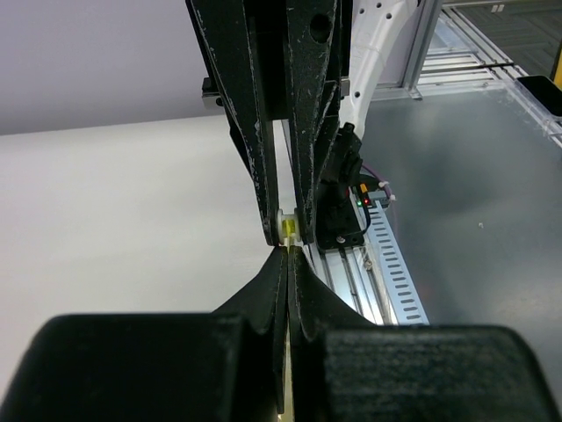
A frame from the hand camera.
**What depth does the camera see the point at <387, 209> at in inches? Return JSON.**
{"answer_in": 21.8}

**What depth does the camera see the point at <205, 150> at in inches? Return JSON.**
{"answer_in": 25.3}

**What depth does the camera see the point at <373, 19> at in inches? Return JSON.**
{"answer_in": 16.8}

